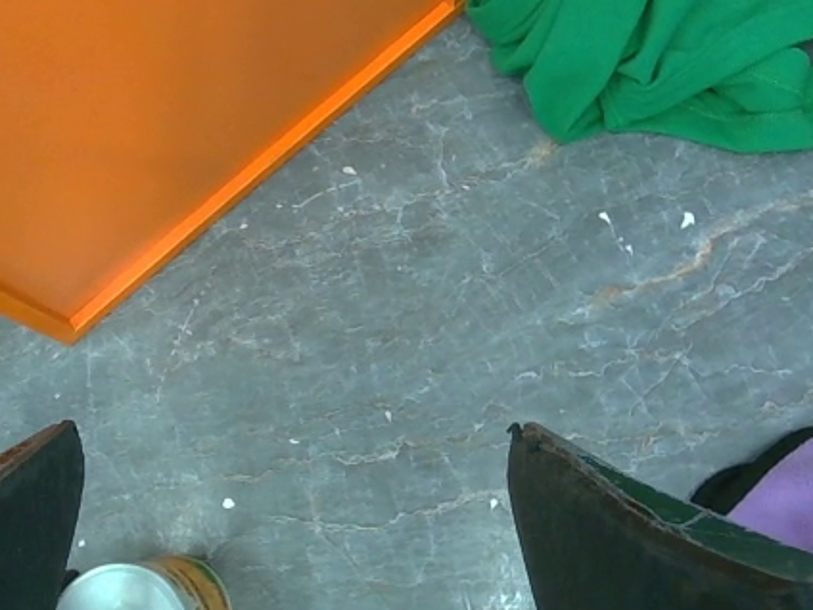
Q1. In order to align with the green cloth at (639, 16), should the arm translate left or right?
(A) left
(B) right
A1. B

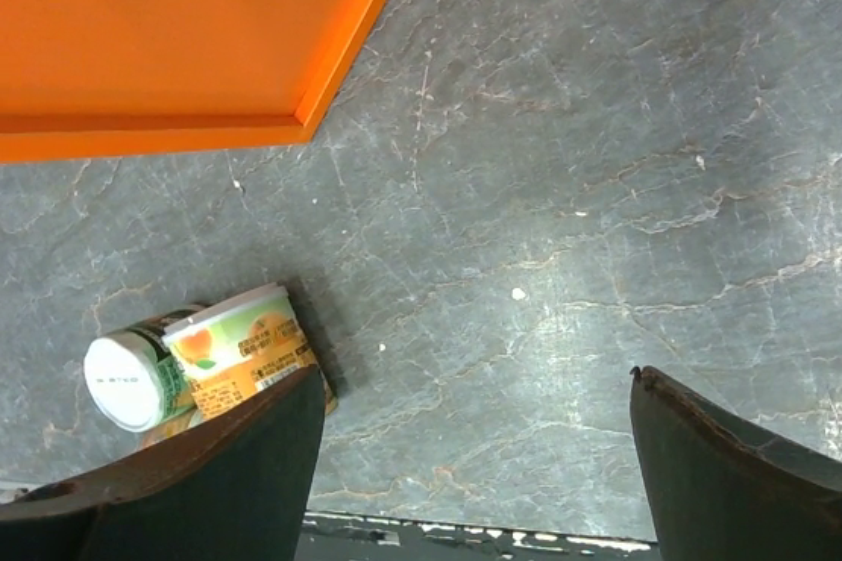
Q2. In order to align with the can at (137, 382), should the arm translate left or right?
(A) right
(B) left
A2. B

